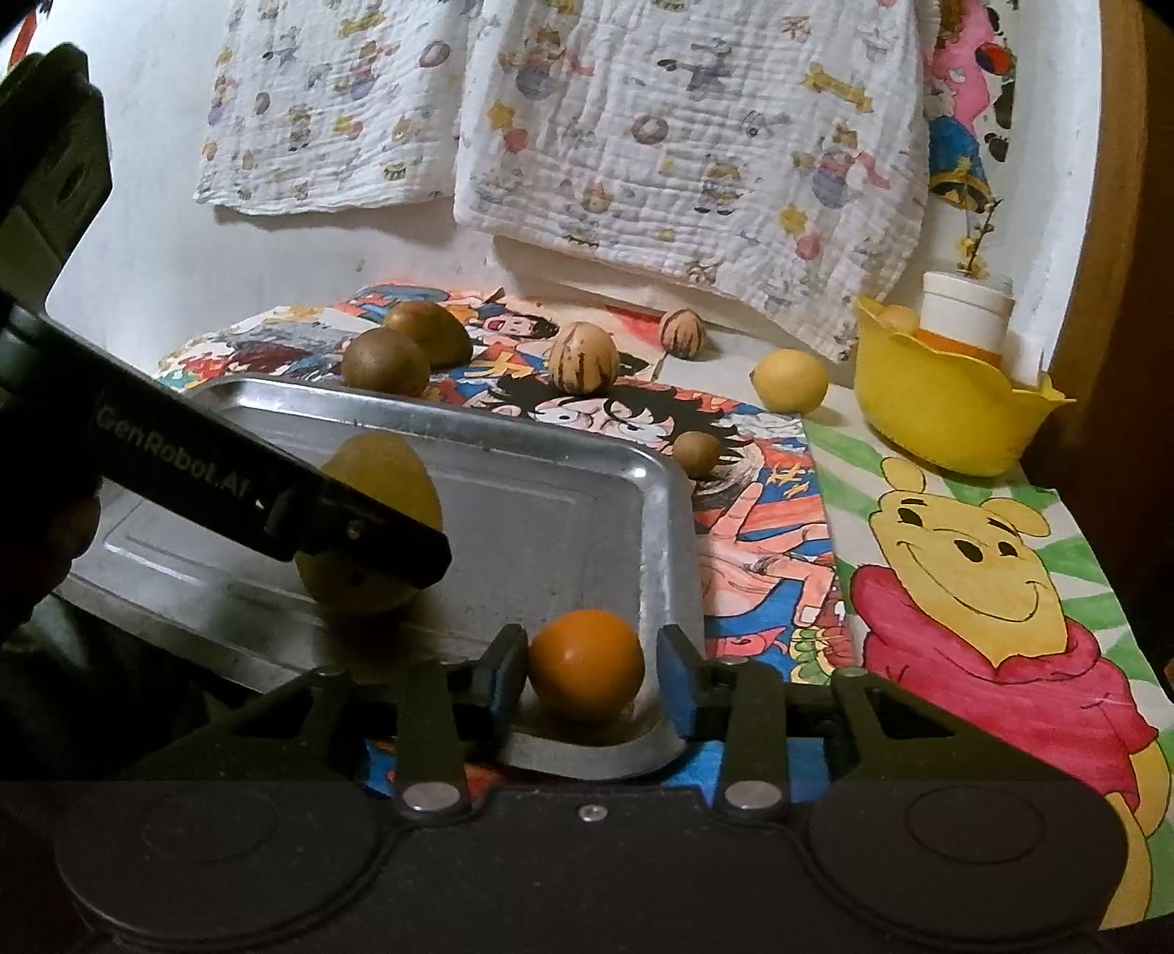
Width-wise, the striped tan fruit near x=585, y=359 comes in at 5 centimeters.
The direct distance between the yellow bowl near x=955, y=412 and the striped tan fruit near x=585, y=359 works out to 28 centimeters.
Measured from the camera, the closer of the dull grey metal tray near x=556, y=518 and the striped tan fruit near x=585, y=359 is the dull grey metal tray.
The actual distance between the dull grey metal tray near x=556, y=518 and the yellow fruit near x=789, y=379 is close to 26 centimeters.
